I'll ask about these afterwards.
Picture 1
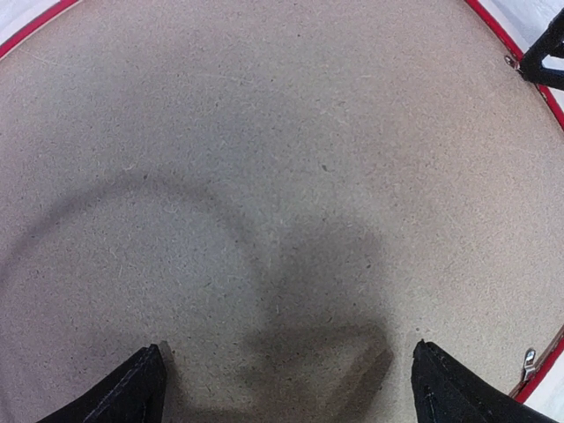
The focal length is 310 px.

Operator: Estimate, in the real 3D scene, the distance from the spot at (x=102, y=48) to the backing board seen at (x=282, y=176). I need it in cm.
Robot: About 10.9 centimetres.
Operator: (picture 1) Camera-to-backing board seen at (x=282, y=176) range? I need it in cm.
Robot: About 11.4 centimetres.
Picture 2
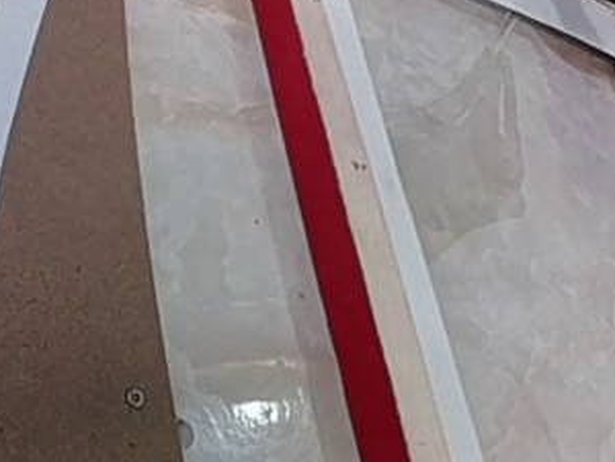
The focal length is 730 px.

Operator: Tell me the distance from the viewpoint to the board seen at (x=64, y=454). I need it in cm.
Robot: About 15.1 centimetres.
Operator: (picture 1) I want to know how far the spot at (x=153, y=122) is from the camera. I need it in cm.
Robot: About 11.4 centimetres.
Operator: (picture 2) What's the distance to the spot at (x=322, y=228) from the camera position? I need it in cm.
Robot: About 22.4 centimetres.
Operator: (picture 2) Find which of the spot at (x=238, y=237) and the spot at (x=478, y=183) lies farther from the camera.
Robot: The spot at (x=478, y=183).
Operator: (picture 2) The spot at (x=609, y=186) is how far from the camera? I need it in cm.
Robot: About 37.8 centimetres.
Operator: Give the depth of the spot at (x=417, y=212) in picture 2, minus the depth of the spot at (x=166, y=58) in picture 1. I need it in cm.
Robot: 14.8 centimetres.
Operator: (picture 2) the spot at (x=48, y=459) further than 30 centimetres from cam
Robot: No.
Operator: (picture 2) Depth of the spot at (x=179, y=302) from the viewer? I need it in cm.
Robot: About 19.2 centimetres.
